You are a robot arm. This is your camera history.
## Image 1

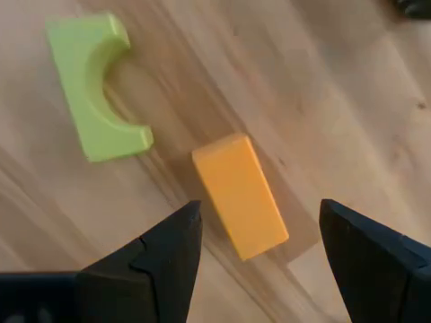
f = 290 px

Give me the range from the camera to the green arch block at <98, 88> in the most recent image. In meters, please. I'd say 0.136 m.
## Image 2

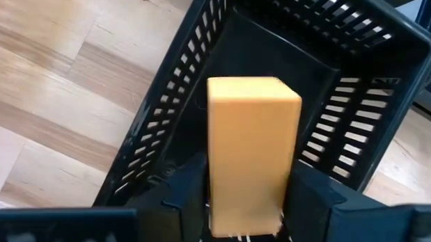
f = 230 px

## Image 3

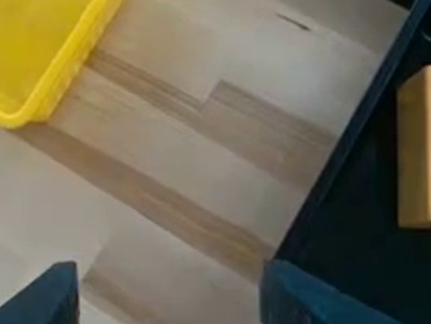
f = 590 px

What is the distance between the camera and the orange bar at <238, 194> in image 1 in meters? Somewhere near 0.140 m.
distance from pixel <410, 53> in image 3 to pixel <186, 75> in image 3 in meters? Roughly 0.097 m.
